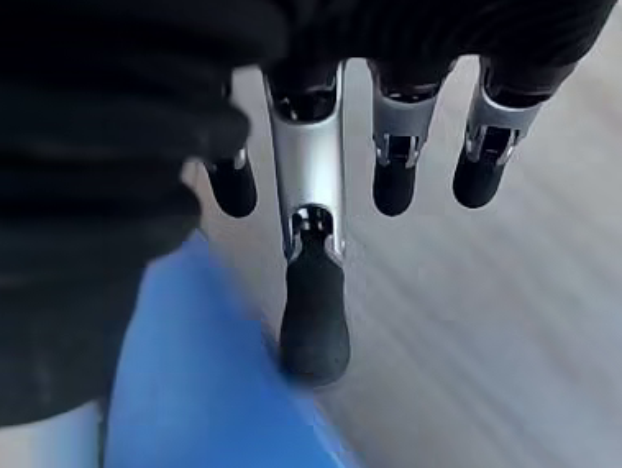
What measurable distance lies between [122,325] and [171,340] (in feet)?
0.232

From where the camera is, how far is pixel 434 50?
3.55 inches

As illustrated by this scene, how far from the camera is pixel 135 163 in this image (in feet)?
0.175

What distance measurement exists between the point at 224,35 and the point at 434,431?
0.235m

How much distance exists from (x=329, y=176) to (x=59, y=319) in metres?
0.104

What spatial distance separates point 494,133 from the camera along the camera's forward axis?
144 millimetres

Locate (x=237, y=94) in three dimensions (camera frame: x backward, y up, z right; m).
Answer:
(-0.274, 0.069, -0.038)

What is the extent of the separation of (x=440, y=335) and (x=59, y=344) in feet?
0.697

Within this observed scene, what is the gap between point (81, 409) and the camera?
57 mm

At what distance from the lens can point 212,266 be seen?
5.49 inches

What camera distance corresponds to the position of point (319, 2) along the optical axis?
69mm

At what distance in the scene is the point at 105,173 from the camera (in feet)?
0.169

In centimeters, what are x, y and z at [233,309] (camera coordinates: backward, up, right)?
(-13.1, -1.9, -2.0)

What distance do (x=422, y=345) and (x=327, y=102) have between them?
0.152 metres

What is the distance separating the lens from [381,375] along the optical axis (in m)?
0.261

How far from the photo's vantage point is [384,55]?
0.091 metres

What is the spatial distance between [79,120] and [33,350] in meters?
0.023

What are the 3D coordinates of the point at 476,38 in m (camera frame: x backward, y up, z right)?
(-0.089, 0.030, 0.026)
